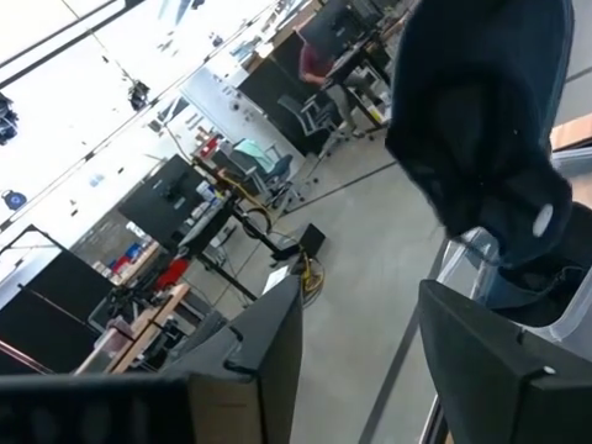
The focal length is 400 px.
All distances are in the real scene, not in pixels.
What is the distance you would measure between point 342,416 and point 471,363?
2231 millimetres

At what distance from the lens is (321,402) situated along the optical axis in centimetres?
228.6

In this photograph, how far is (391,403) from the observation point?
185.3cm

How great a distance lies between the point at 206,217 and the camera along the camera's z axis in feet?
11.382

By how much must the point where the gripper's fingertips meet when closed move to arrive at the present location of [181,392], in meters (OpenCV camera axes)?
(-0.029, -0.005, -0.072)

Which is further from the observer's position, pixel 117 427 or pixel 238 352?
pixel 238 352

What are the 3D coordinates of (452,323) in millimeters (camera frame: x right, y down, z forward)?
(32, 21, 80)

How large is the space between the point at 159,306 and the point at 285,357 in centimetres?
297.4

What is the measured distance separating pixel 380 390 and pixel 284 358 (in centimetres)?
211.6

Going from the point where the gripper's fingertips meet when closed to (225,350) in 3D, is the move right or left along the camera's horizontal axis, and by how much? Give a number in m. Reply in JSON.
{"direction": "left", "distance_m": 0.031}

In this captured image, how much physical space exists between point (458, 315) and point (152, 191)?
3509 mm

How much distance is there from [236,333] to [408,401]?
1.954 metres

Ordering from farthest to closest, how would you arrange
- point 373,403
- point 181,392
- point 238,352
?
point 373,403, point 238,352, point 181,392

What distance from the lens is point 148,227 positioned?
3257 millimetres

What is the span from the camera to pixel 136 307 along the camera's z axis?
10.366 ft

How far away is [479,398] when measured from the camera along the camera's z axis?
7.0 cm

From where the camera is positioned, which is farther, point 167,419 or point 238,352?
point 238,352

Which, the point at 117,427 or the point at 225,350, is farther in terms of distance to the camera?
the point at 225,350

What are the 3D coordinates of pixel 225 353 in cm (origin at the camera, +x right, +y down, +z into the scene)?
(-1.1, 2.1, 6.5)

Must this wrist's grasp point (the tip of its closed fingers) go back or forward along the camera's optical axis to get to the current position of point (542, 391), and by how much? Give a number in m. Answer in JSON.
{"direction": "back", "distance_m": 0.055}

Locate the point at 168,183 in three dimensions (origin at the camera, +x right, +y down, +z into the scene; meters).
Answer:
(-1.064, -0.327, 3.459)

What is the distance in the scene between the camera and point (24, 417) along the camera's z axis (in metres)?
0.037

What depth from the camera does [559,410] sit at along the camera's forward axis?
0.049 metres

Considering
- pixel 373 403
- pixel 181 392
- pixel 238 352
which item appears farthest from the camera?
pixel 373 403

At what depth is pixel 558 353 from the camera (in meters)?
0.063

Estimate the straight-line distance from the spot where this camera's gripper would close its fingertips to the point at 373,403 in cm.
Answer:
207.9
